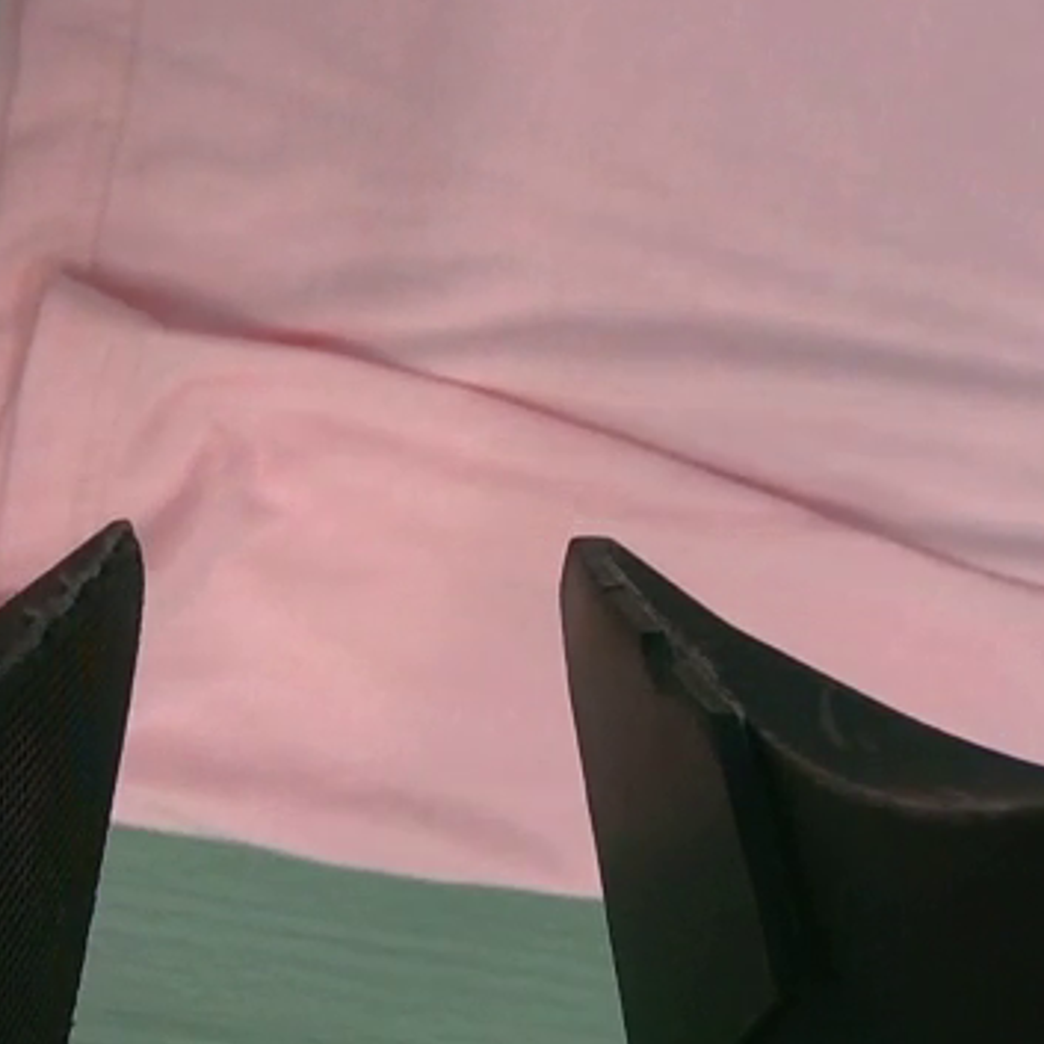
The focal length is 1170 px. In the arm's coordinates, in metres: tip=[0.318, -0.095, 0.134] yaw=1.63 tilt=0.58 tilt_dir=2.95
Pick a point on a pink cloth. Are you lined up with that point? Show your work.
Pink cloth: pixel (743, 137)
Where the gripper would land: (279, 325)
Offset right in the picture ≈ 0.108 m
Offset up in the picture ≈ 0.042 m
Picture right, in the arm's axes = (cos(yaw), sin(yaw)) = (cos(1.63), sin(1.63)) = (-0.059, 0.998)
Picture up, in the arm's axes = (-sin(yaw), cos(yaw)) = (-0.998, -0.059)
Move = offset right × picture right + offset up × picture up = 0.108 × (-0.059, 0.998) + 0.042 × (-0.998, -0.059) = (-0.048, 0.105) m
Goal = tip + move = (0.318, -0.095) + (-0.048, 0.105) = (0.270, 0.010) m
Distance to move = √((-0.048)² + 0.105²) = 0.115 m
Lined up (within 0.02 m)? 0.115 ≥ 0.02, so no
